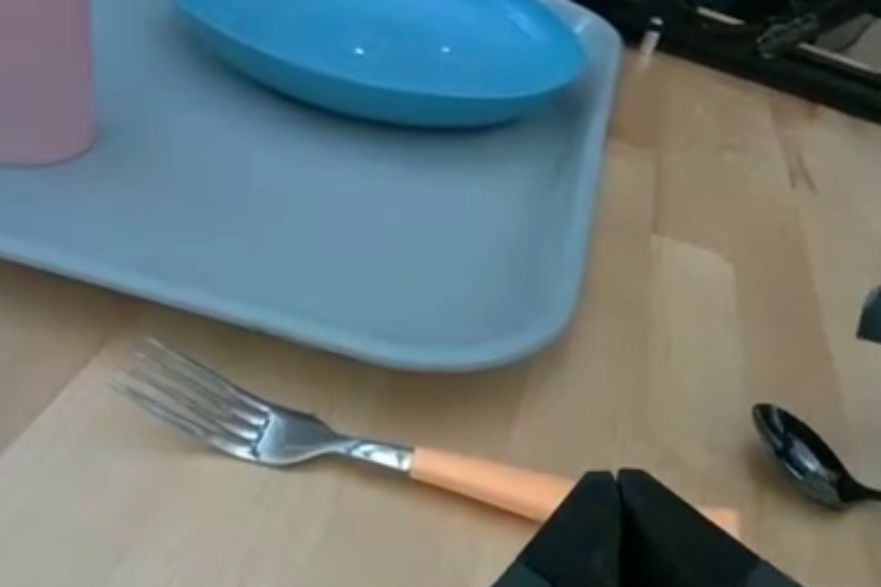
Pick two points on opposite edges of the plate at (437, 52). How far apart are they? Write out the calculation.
Actual span ≈ 21.2 cm
Opposite edges: (214, 51), (581, 51)
Span in pixels = 581 − 214 = 367 px
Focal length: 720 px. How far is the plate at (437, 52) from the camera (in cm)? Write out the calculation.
Depth = focal length × actual span / span in pixels = 720 × 21.2 / 367 = 41.6 cm
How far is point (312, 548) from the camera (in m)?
0.209
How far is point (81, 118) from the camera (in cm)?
29.5
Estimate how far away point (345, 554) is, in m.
0.210
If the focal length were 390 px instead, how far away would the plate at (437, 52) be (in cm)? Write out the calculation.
Depth = focal length × actual span / span in pixels = 390 × 21.2 / 367 = 22.5 cm
